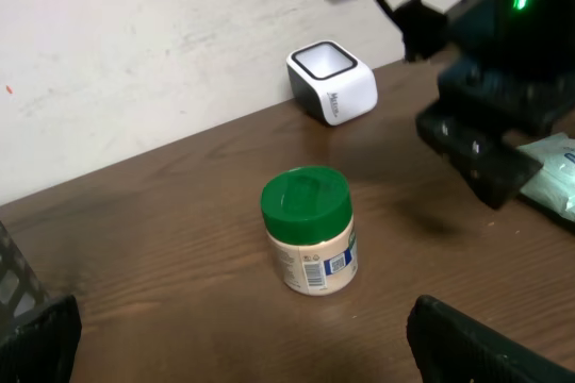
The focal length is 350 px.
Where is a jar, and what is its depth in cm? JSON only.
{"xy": [306, 202], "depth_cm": 24.7}
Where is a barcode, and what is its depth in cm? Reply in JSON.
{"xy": [313, 267], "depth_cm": 25.6}
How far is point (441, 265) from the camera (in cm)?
27.1
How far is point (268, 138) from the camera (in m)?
0.52
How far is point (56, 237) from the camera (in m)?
0.46
